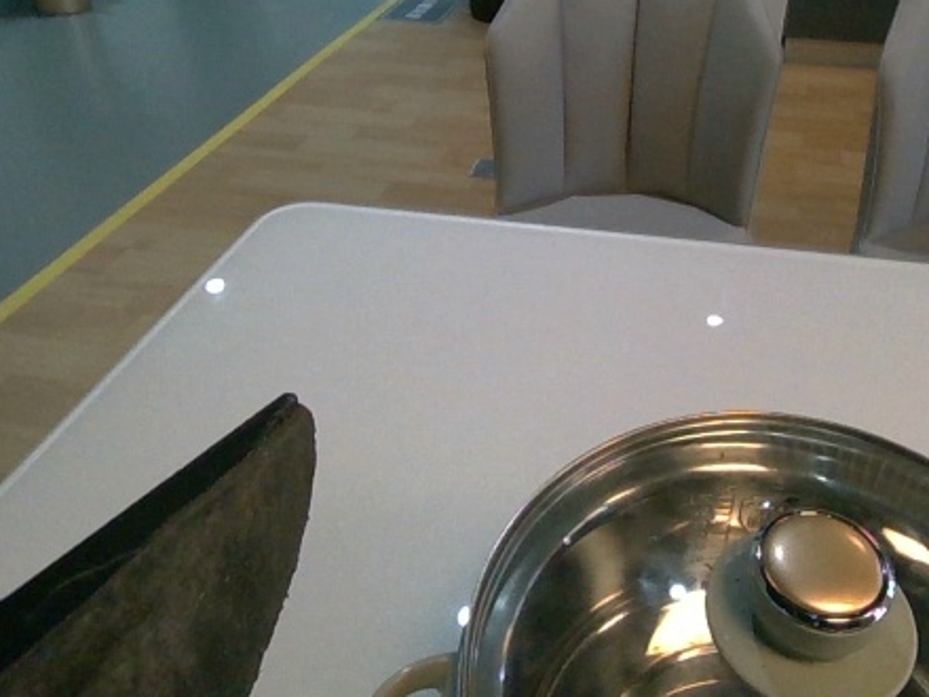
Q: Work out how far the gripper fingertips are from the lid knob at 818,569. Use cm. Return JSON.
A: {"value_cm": 19.2}
